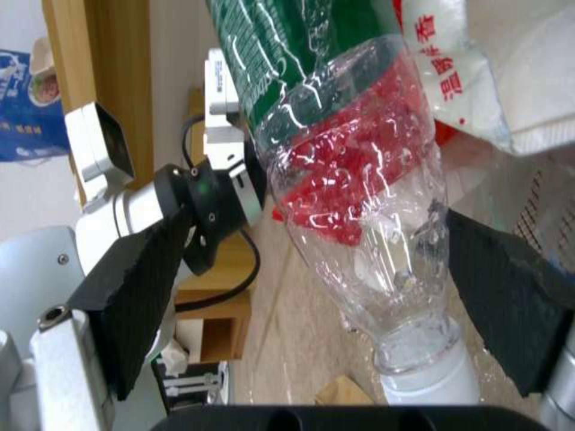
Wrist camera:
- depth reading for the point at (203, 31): 121.8 cm.
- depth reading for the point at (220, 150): 20.8 cm.
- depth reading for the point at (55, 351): 6.8 cm.
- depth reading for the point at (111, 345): 7.8 cm.
